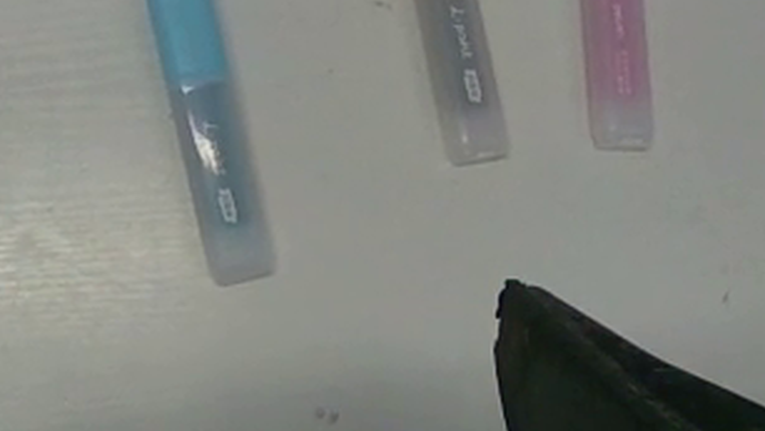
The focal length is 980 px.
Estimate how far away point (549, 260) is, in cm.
37.8
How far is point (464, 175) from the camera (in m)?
0.380
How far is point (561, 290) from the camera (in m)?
0.377
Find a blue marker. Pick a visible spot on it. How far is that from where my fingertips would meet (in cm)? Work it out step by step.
Where the fingertips would meet: pixel (224, 298), depth ~ 14.9 cm
Blue marker: pixel (190, 36), depth ~ 36.2 cm
Forward = object depth - fingertip depth = 36.2 - 14.9 = 21.3 cm
Right of the fingertips ~ -2.1 cm
Down from the fingertips ~ -7.3 cm
Straight-line distance = sqrt(forward**2 + right**2 + down**2) = sqrt(21.3**2 + (-2.1)**2 + (-7.3)**2) = 22.6 cm
